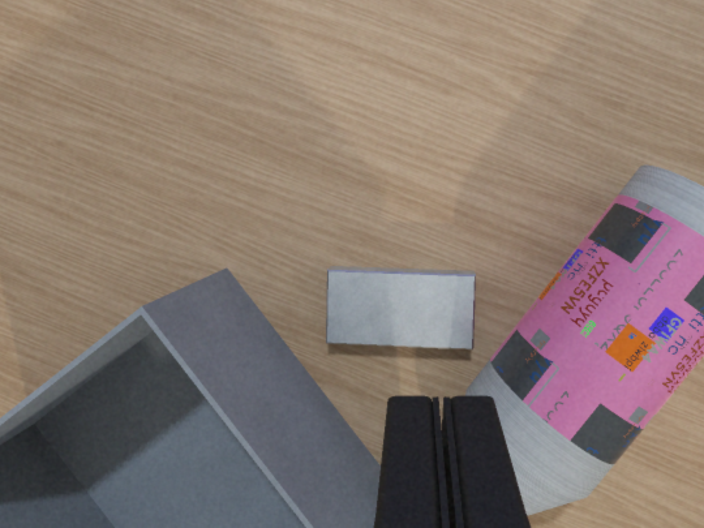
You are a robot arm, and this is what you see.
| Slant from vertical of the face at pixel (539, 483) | 63 degrees |
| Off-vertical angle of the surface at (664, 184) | 34 degrees |
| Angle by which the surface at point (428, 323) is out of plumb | 90 degrees |
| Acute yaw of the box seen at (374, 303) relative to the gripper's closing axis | 2 degrees |
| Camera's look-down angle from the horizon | 79 degrees |
